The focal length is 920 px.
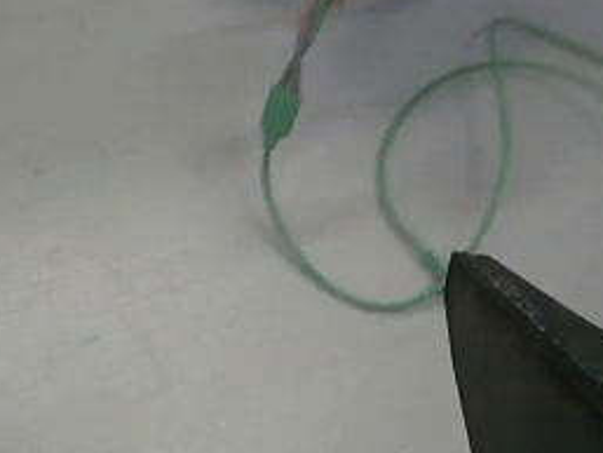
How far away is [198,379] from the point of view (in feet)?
1.286

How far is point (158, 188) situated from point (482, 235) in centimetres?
16.4

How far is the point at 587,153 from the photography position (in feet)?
1.698

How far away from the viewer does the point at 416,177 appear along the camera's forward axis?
1.559ft

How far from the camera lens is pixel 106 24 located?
46.5 centimetres

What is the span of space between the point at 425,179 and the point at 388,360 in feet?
0.340

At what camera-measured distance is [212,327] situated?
1.326 ft

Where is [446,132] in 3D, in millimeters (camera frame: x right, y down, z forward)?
(77, -51, 496)

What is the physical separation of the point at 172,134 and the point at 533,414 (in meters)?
0.357

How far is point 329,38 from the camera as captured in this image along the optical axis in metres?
0.504

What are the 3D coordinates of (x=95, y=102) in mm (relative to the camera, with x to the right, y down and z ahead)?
(-100, -61, 441)

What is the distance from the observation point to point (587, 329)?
0.110m

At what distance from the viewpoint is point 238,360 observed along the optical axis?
1.316 ft

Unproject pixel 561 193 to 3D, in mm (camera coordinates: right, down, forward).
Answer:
(138, -18, 499)

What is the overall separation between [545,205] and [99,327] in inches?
9.53

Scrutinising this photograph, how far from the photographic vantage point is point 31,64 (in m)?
0.441

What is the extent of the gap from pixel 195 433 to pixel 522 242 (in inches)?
7.74
